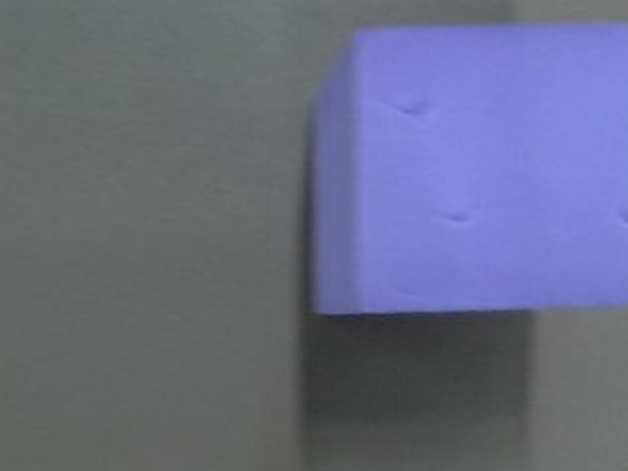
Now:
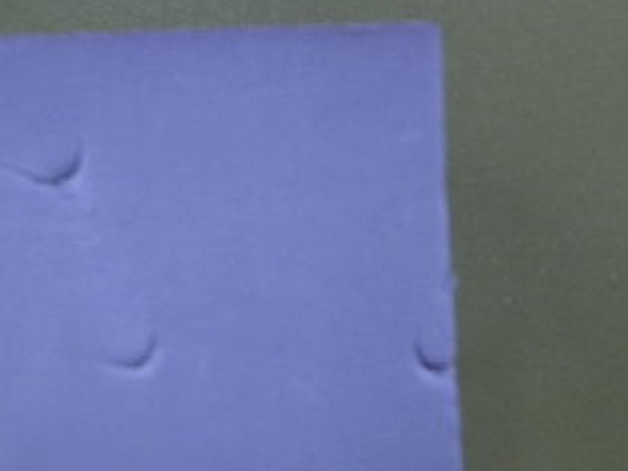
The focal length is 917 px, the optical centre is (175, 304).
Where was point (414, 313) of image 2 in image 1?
[621, 186]
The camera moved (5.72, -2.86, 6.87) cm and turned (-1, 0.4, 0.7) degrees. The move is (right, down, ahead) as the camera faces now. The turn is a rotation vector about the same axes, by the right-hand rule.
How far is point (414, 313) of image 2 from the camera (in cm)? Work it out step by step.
Match in image 1: (621, 186)
Lens distortion: small
With the camera's turn undone = (621, 186) rotated by (1, -0.4, -0.7) degrees = (613, 165)
Shift in x = 613 - 414 = 199 px
Pixels from centre = 613 - 175 = 438 px
Depth = (focal length * move right - pixels from centre * move ahead) / shift = (917 * 5.72 - 438 * 6.87) / 199 = (5245.24 - 3009.06) / 199 = 2236.18 / 199 = 11.2 cm
